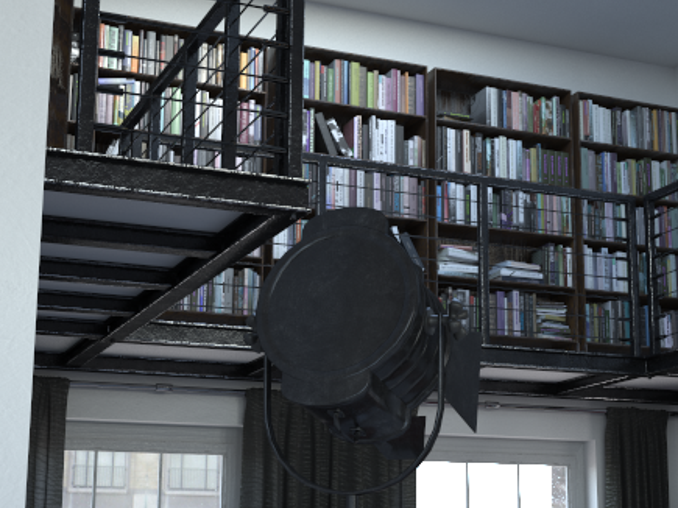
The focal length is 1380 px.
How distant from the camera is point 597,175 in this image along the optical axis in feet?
25.4

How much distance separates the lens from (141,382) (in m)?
6.79

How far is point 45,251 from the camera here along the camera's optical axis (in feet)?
15.2

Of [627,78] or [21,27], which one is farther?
[627,78]

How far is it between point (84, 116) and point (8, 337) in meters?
1.72

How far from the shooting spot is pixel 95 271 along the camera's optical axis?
477 cm

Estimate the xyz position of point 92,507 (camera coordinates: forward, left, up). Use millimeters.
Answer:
(6705, 1172, -1212)

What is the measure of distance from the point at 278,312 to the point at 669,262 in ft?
18.7

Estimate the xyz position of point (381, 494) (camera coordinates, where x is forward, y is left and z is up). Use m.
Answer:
(6.99, -0.21, -1.22)

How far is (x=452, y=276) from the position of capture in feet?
23.7

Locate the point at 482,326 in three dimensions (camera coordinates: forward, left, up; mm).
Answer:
(6487, -678, -343)

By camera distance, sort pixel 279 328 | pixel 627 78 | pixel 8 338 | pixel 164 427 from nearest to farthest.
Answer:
pixel 8 338 → pixel 279 328 → pixel 164 427 → pixel 627 78

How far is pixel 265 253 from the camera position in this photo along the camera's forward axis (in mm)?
6968

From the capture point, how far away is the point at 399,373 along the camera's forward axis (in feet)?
7.94

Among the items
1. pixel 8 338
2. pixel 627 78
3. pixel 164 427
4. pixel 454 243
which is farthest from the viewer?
pixel 627 78

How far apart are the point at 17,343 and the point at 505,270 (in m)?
5.55

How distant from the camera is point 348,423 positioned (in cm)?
244

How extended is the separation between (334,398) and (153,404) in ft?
15.0

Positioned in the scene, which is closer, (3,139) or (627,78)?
(3,139)

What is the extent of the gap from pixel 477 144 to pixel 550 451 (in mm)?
1773

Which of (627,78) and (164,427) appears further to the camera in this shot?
(627,78)

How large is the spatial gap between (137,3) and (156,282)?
9.17ft

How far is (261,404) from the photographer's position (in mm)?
6898
